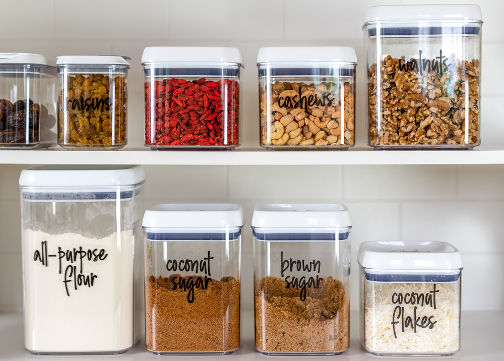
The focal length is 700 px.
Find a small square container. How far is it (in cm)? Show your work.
Position in the image: (193, 279)
Endpoints: (191, 353), (194, 204)
Size in the image = √((194 − 191)² + (353 − 204)²) = 149 px
Real size ≈ 19.3 cm
Depth = focal length × real size ÷ size in the image = 700 × 19.3 ÷ 149 = 90.7 cm
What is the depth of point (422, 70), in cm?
89.4
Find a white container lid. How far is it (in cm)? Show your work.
Position in the image: (81, 176)
Endpoints: (19, 178), (144, 175)
Size in the image = √((144 − 19)² + (178 − 175)²) = 125 px
Real size ≈ 16.1 cm
Depth = focal length × real size ÷ size in the image = 700 × 16.1 ÷ 125 = 90.2 cm
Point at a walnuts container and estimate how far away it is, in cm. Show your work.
Position in the image: (424, 76)
Endpoints: (423, 5), (424, 147)
Size in the image = √((424 − 423)² + (147 − 5)²) = 142 px
Real size ≈ 18.1 cm
Depth = focal length × real size ÷ size in the image = 700 × 18.1 ÷ 142 = 89.2 cm
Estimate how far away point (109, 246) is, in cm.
90.9
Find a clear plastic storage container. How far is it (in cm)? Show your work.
Position in the image: (79, 257)
Endpoints: (75, 353), (82, 167)
Size in the image = √((82 − 75)² + (353 − 167)²) = 186 px
Real size ≈ 24.1 cm
Depth = focal length × real size ÷ size in the image = 700 × 24.1 ÷ 186 = 90.7 cm
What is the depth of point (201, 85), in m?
0.904
